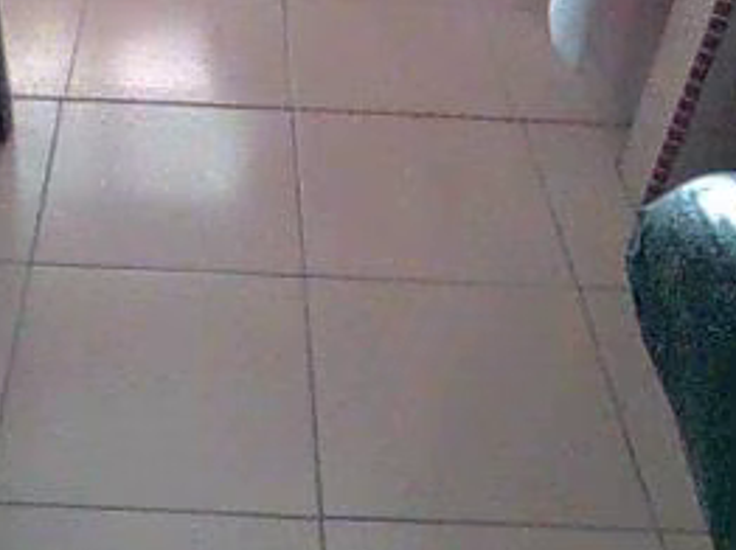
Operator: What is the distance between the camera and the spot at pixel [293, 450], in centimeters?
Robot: 98.0 cm
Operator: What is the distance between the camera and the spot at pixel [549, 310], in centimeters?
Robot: 112.4 cm
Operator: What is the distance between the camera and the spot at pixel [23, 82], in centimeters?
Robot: 127.8 cm
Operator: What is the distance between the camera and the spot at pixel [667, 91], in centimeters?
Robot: 117.6 cm
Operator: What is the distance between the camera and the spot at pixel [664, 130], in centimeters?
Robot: 117.2 cm
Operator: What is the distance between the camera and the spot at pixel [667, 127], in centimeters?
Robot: 117.2 cm
